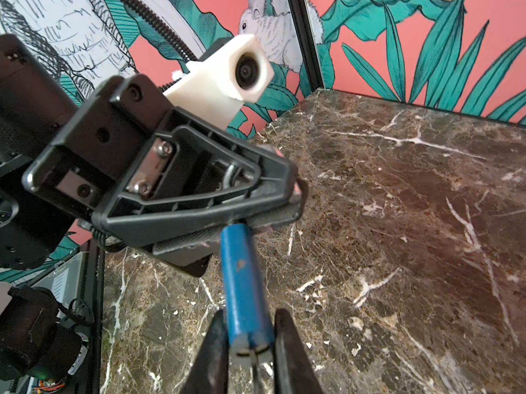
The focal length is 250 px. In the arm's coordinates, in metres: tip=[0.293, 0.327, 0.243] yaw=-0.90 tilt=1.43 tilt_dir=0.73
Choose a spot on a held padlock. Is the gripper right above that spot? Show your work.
Held padlock: pixel (244, 288)
Where the gripper would land: (245, 322)
Offset right in the picture ≈ 0.009 m
Offset up in the picture ≈ -0.002 m
Picture right, in the arm's axes = (cos(yaw), sin(yaw)) = (cos(-0.90), sin(-0.90)) = (0.622, -0.783)
Picture up, in the arm's axes = (-sin(yaw), cos(yaw)) = (0.783, 0.622)
Move = offset right · picture right + offset up · picture up = 0.009 · (0.622, -0.783) + (-0.002) · (0.783, 0.622) = (0.004, -0.008) m
New position = tip + move = (0.293, 0.327) + (0.004, -0.008) = (0.297, 0.319) m
Distance to move = √(0.004² + (-0.008)²) = 0.009 m
Lined up (within 0.02 m)? 0.009 < 0.02, so yes
